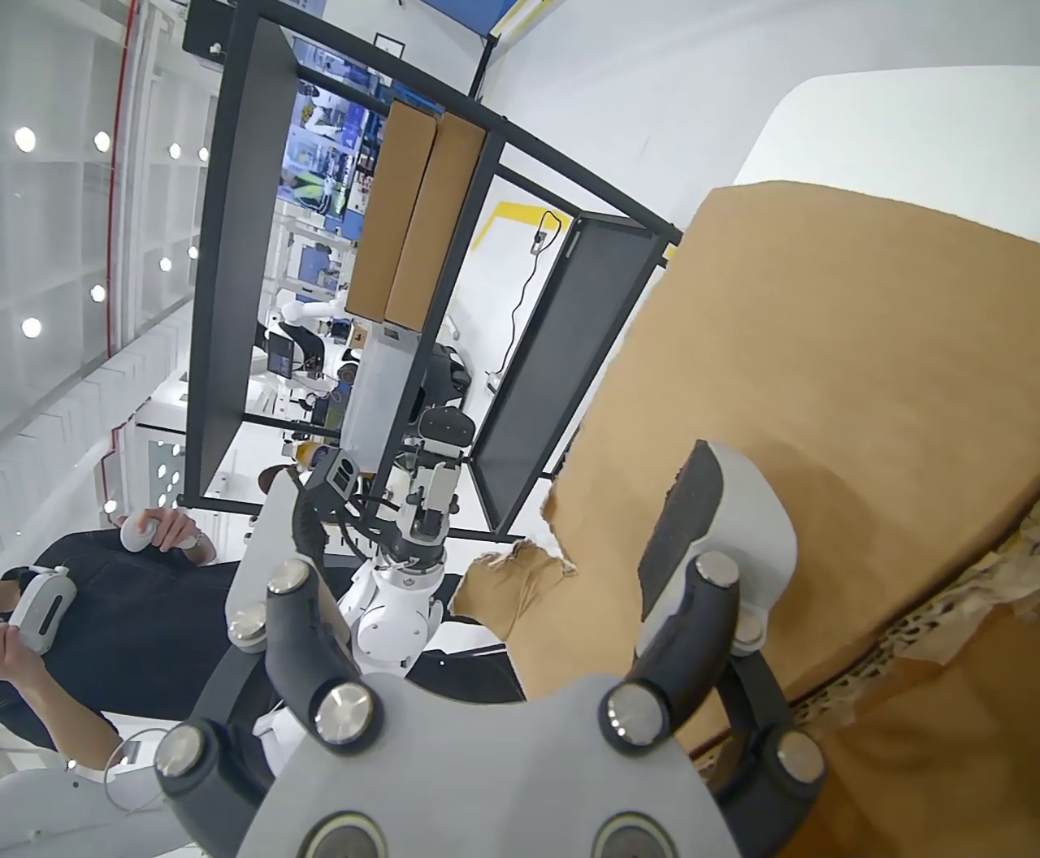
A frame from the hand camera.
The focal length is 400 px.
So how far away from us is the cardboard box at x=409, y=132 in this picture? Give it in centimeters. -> It's about 52.1 centimeters away.
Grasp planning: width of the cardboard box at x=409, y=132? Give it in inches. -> My estimate is 2.6 inches.
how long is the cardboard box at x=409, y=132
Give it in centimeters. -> Roughly 29.9 centimeters at its longest.
